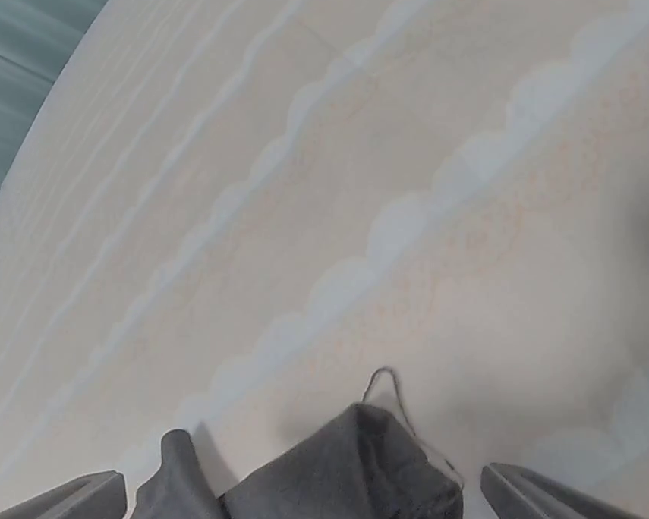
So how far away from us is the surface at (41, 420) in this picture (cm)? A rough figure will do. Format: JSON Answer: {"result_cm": 28}
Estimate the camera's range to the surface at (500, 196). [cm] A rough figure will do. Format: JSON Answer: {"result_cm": 11}
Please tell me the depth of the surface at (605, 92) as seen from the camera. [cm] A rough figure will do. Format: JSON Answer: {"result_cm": 9}
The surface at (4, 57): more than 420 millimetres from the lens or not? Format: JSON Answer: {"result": true}
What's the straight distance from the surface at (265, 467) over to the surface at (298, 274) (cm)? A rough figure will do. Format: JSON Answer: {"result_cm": 7}
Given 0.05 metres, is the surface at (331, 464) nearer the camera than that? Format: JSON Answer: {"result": false}
